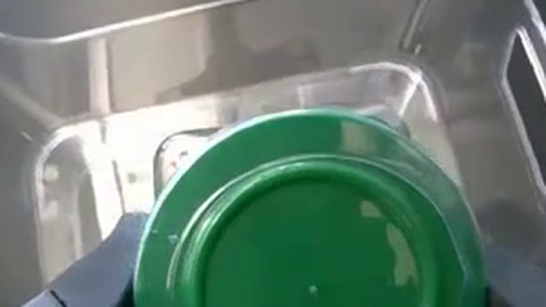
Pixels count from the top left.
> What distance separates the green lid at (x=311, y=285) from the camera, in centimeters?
It's 7.8 centimeters away.
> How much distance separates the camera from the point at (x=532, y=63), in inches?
About 9.1 inches.
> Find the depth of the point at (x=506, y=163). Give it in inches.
Somewhere near 10.6 inches.
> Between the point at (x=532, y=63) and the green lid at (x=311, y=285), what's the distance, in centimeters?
They're about 18.6 centimeters apart.
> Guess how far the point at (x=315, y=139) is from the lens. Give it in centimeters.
7.8 centimeters or so.
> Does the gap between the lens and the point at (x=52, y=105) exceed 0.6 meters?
No
